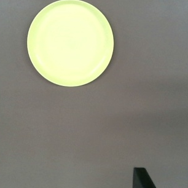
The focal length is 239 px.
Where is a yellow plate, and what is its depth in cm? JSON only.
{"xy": [70, 42], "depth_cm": 52.2}
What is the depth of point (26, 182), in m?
0.606
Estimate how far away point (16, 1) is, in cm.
50.8
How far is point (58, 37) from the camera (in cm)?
51.9
